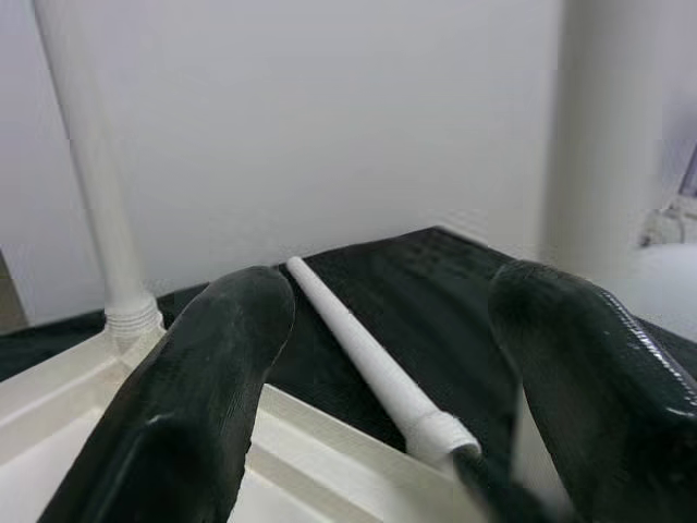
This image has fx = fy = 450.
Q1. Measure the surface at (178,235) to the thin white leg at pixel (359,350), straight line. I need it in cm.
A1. Approx. 25.2 cm

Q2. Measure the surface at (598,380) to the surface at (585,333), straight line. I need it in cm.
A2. Approx. 0.8 cm

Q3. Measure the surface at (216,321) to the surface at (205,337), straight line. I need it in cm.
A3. Approx. 0.4 cm

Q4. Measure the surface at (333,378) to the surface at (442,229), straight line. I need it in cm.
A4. Approx. 45.6 cm

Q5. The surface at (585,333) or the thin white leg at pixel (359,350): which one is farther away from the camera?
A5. The thin white leg at pixel (359,350)

